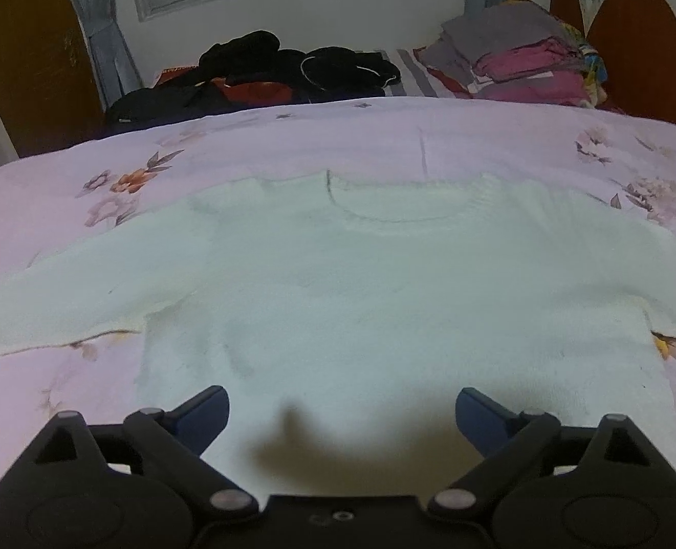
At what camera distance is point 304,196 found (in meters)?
0.331

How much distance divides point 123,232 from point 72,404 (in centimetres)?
17.8

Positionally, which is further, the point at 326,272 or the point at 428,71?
the point at 428,71

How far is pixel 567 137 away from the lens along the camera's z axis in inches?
15.58

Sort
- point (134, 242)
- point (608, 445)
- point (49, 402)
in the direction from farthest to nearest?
point (134, 242)
point (49, 402)
point (608, 445)

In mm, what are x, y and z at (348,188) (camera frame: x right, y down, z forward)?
(9, -78, 335)

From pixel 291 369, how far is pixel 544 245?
0.216 m

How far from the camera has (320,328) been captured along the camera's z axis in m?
0.237

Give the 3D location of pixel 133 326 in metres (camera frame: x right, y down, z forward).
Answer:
(-0.150, 0.036, 0.247)

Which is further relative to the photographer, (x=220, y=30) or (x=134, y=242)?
(x=220, y=30)

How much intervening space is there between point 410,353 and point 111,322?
21.9cm

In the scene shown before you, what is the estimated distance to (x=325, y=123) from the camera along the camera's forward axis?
42.9 cm

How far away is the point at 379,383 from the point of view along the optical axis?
0.208 meters

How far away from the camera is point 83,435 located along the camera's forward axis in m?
0.073

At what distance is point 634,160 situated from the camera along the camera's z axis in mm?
365

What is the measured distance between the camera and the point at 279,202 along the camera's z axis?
1.074 ft

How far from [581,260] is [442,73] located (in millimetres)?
1267

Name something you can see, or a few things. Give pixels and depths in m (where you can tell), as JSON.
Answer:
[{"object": "headboard", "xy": [633, 40]}, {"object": "pink floral bedspread", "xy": [45, 199], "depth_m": 0.388}, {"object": "white sweater", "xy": [379, 302], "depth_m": 0.247}]
